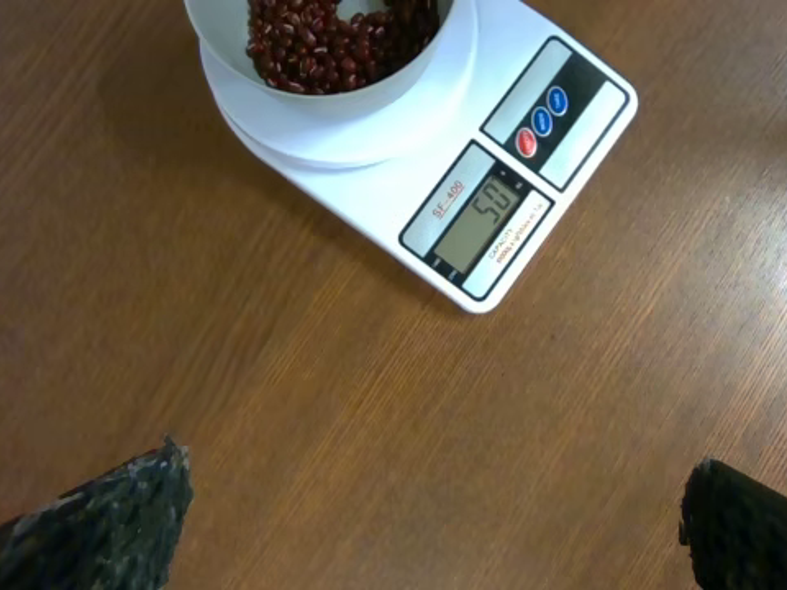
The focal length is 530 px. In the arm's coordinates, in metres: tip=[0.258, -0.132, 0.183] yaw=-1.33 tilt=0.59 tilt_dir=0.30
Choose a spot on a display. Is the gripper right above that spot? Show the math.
Display: at (494, 204)
Going straight down, the gripper lands at: (457, 405)
Gap right in the picture ~ 0.019 m
Gap up in the picture ~ 0.107 m
Picture right, in the arm's axes = (cos(yaw), sin(yaw)) = (cos(-1.33), sin(-1.33)) = (0.238, -0.971)
Picture up, in the arm's axes = (-sin(yaw), cos(yaw)) = (0.971, 0.238)
Move = gap right * picture right + gap up * picture up = 0.019 * (0.238, -0.971) + 0.107 * (0.971, 0.238) = (0.108, 0.007) m
New position = tip + move = (0.258, -0.132) + (0.108, 0.007) = (0.366, -0.125) m
Length of the move = sqrt(0.108**2 + 0.007**2) = 0.108 m
Lined up (within 0.02 m)? 0.108 >= 0.02, so no
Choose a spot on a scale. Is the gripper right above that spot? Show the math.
Scale: at (453, 172)
Going straight down, the gripper lands at: (457, 405)
Gap right in the picture ~ -0.002 m
Gap up in the picture ~ 0.122 m
Picture right, in the arm's axes = (cos(yaw), sin(yaw)) = (cos(-1.33), sin(-1.33)) = (0.238, -0.971)
Picture up, in the arm's axes = (-sin(yaw), cos(yaw)) = (0.971, 0.238)
Move = gap right * picture right + gap up * picture up = -0.002 * (0.238, -0.971) + 0.122 * (0.971, 0.238) = (0.118, 0.031) m
New position = tip + move = (0.258, -0.132) + (0.118, 0.031) = (0.376, -0.101) m
Length of the move = sqrt(0.118**2 + 0.031**2) = 0.122 m
Lined up (within 0.02 m)? 0.122 >= 0.02, so no
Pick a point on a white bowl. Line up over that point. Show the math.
White bowl: at (363, 105)
Going straight down, the gripper lands at: (457, 405)
Gap right in the picture ~ -0.044 m
Gap up in the picture ~ 0.140 m
Picture right, in the arm's axes = (cos(yaw), sin(yaw)) = (cos(-1.33), sin(-1.33)) = (0.238, -0.971)
Picture up, in the arm's axes = (-sin(yaw), cos(yaw)) = (0.971, 0.238)
Move = gap right * picture right + gap up * picture up = -0.044 * (0.238, -0.971) + 0.140 * (0.971, 0.238) = (0.125, 0.076) m
New position = tip + move = (0.258, -0.132) + (0.125, 0.076) = (0.383, -0.056) m
Length of the move = sqrt(0.125**2 + 0.076**2) = 0.146 m
Already lined up (within 0.02 m)? 0.146 >= 0.02, so no
